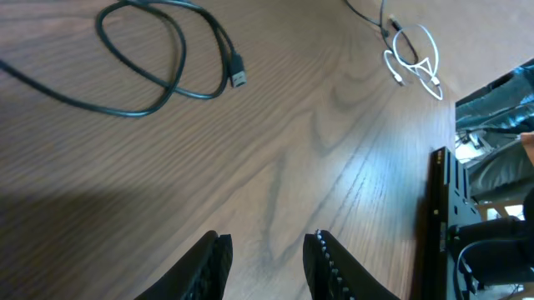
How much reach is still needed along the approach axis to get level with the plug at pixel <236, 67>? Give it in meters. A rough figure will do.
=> 0.21
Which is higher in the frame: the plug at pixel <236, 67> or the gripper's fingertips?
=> the plug at pixel <236, 67>
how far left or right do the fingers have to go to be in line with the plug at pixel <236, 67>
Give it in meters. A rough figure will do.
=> 0.03 left
